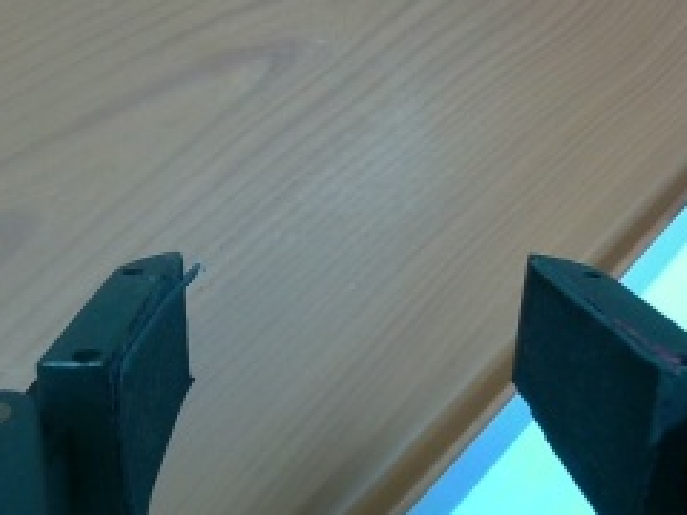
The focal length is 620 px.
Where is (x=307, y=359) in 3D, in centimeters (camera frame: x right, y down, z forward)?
(-0.9, 2.6, 15.6)

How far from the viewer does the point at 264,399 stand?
0.150 metres

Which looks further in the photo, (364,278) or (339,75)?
(339,75)

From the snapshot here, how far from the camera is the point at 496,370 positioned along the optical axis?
0.158 metres

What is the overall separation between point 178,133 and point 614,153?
133 millimetres

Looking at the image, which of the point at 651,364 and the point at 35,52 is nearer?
the point at 651,364

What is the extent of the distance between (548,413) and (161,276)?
0.062 meters

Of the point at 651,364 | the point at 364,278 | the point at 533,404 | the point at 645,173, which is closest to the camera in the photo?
the point at 651,364

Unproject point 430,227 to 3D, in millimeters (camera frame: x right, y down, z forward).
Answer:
(24, -8, 178)

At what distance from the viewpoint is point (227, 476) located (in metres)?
0.140

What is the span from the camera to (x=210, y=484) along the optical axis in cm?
13.9

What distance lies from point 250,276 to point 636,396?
108 millimetres

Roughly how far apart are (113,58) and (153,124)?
0.032 meters

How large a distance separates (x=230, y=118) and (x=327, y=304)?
69 mm

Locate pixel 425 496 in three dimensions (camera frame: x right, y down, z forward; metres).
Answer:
(0.019, 0.055, 0.144)

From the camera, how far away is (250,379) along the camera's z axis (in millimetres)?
152

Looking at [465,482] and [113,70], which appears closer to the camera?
[465,482]

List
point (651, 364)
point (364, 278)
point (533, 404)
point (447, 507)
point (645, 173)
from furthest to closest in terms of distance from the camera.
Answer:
point (645, 173) > point (364, 278) > point (447, 507) > point (533, 404) > point (651, 364)

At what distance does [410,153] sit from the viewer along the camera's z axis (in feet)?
0.623

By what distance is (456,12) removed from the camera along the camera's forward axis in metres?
0.221

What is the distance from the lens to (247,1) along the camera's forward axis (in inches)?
8.49

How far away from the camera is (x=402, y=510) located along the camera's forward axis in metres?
0.129
